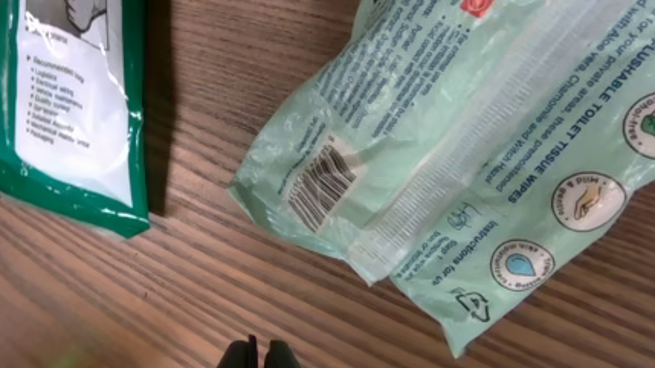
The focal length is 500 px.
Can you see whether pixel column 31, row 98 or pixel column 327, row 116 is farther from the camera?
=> Of pixel column 31, row 98 and pixel column 327, row 116, the more distant from the viewpoint is pixel column 31, row 98.
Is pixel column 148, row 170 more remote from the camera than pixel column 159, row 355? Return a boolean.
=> false
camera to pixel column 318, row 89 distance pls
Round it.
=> The camera's distance to pixel column 318, row 89 comes out to 5 in.
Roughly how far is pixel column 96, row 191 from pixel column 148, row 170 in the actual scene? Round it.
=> Pixel column 148, row 170 lies at a distance from pixel column 96, row 191 of about 1 in.
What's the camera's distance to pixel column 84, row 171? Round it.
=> The distance between the lens and pixel column 84, row 171 is 7 in.
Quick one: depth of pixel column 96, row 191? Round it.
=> From where the picture was taken, pixel column 96, row 191 is about 7 in away.
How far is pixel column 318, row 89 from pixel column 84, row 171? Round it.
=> As the crow flies, pixel column 318, row 89 to pixel column 84, row 171 is 4 in.
